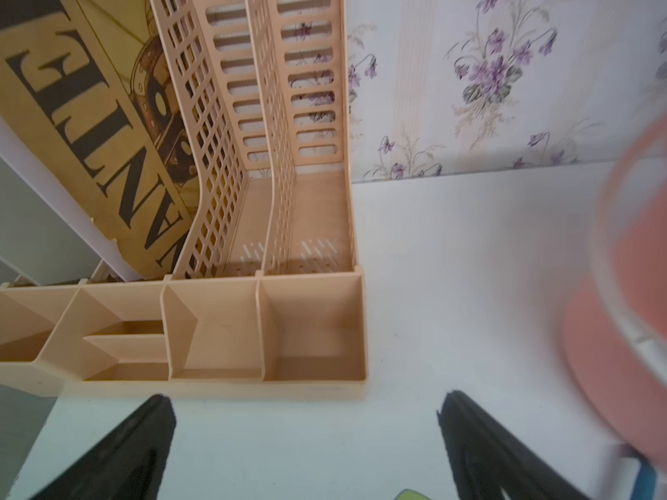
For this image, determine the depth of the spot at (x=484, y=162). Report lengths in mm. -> 453 mm.
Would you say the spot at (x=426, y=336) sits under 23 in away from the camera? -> yep
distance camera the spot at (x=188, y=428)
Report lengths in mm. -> It's 238 mm away.
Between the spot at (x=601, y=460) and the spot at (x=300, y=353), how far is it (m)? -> Best guess: 0.23 m.
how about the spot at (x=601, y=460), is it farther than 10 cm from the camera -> yep
